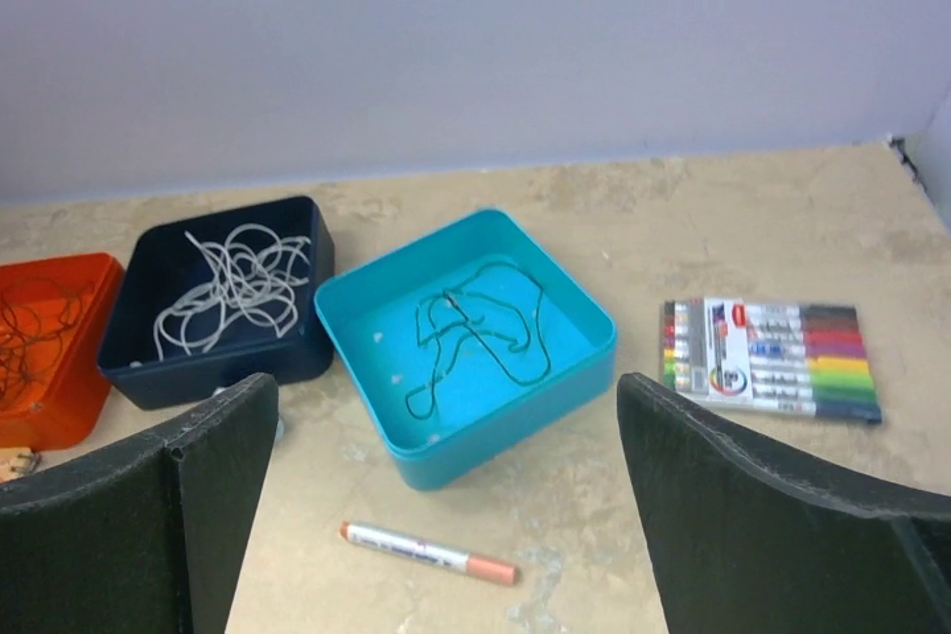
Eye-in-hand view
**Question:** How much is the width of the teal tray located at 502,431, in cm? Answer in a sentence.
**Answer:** Width-wise, the teal tray located at 502,431 comes in at 19.5cm.

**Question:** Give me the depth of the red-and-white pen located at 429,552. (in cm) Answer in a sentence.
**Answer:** Seen from the camera, the red-and-white pen located at 429,552 lies at a depth of 37.5cm.

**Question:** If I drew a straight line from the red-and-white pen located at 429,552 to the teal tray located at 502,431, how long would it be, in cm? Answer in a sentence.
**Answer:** The actual distance between the red-and-white pen located at 429,552 and the teal tray located at 502,431 is close to 9.4cm.

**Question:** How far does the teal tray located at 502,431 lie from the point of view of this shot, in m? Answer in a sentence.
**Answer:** The z-distance from the camera to the teal tray located at 502,431 is 0.400m.

